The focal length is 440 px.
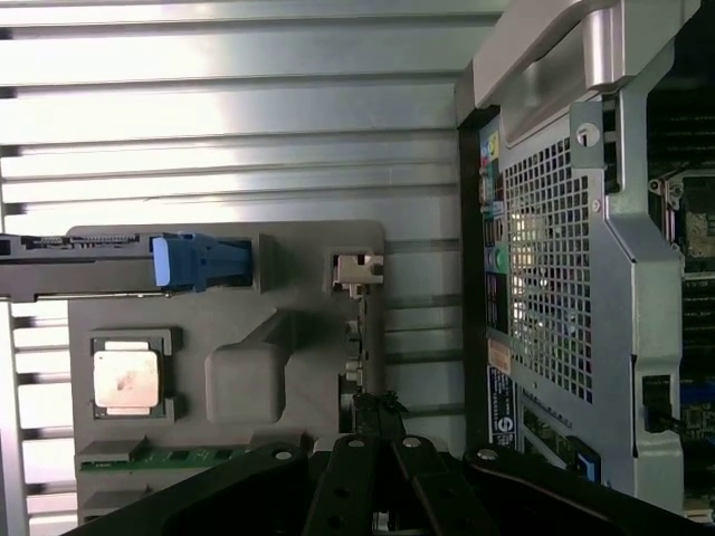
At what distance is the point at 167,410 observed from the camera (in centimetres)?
29.4

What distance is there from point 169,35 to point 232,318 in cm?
20.3

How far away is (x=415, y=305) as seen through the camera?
0.316 metres

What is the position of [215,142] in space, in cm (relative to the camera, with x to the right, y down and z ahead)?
(-9.9, -9.2, 30.8)

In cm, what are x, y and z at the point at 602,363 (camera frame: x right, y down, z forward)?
(9.4, 3.4, 16.6)

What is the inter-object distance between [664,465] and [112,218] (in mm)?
337

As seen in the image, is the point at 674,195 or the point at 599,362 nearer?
the point at 599,362

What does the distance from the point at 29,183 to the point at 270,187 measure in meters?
0.170

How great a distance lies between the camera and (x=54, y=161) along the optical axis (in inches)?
12.06

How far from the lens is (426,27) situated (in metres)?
0.305

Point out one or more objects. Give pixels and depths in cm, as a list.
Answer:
- blue plastic clip (201,262): 17.8 cm
- square processor (124,379): 28.8 cm
- silver hard drive (78,262): 15.4 cm
- open computer case (547,257): 20.7 cm
- narrow green memory stick (168,456): 29.4 cm
- slatted aluminium table (223,112): 30.7 cm

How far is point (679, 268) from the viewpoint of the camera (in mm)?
146

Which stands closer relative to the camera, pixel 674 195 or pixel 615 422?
pixel 615 422

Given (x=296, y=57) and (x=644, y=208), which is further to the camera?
(x=296, y=57)

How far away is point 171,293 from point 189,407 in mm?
176

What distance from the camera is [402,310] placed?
316 mm

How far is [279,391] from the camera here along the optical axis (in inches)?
6.73

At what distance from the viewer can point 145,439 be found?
0.998 ft
